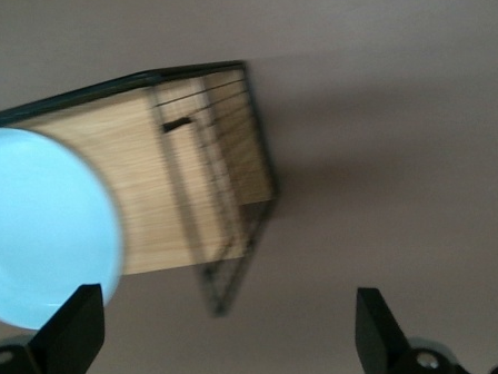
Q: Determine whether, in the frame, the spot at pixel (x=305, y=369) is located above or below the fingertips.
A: below
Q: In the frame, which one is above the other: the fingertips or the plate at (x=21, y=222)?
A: the plate at (x=21, y=222)
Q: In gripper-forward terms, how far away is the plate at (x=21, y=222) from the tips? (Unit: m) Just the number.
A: 0.21
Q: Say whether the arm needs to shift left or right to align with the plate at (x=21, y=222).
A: left
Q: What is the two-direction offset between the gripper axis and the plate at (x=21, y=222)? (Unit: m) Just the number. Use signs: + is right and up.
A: (-0.20, -0.04)
